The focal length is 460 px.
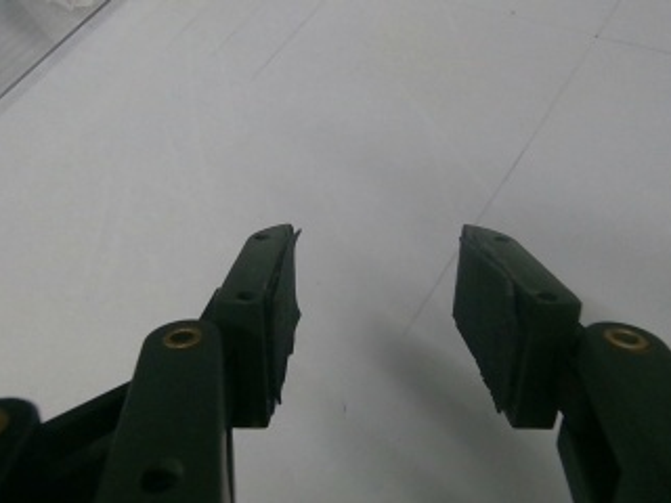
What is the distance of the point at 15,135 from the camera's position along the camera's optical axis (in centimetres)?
22.5

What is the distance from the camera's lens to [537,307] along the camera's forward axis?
2.78 inches

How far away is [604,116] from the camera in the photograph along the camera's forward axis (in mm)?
154

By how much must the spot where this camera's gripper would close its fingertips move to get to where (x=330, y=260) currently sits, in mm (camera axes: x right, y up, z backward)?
(-12, 3, -41)

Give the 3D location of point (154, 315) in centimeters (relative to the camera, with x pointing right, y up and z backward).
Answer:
(-6.3, -2.2, -16.0)

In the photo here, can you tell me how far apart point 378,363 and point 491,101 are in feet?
0.343

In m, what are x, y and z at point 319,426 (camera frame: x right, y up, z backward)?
(-0.004, -0.050, -0.131)

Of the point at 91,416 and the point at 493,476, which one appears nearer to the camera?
the point at 91,416

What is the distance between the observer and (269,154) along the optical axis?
180mm

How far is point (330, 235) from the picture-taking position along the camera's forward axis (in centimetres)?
15.7

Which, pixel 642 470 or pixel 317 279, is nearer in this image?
pixel 642 470

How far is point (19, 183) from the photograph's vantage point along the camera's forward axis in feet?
0.681

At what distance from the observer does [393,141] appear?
0.169 metres

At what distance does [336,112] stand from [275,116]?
0.026 meters

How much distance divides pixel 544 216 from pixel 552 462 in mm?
71

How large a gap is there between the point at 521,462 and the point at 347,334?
58 millimetres

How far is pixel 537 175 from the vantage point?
150mm

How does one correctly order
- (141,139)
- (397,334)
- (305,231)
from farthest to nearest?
1. (141,139)
2. (305,231)
3. (397,334)

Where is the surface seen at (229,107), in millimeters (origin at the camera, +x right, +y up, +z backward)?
(-46, 62, -198)

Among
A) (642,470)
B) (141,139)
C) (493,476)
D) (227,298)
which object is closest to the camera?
(642,470)

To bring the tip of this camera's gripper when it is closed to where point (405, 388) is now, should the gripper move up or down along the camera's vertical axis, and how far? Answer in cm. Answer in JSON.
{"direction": "down", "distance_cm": 3.3}

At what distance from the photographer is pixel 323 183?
0.550ft

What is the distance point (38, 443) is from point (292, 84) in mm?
168

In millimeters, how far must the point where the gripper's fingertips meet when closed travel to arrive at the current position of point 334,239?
46

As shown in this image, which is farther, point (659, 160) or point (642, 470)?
point (659, 160)

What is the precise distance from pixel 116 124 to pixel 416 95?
0.137 meters

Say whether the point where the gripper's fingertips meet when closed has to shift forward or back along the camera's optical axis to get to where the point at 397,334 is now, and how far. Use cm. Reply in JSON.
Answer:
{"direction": "forward", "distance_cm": 2.5}
